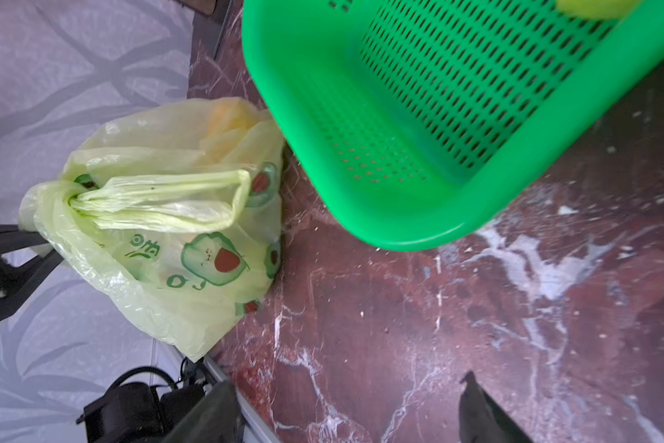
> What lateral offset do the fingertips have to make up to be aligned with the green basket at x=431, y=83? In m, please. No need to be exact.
0.07 metres to the right
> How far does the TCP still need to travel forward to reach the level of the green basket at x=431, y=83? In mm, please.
about 195 millimetres
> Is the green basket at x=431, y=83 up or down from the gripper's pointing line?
up
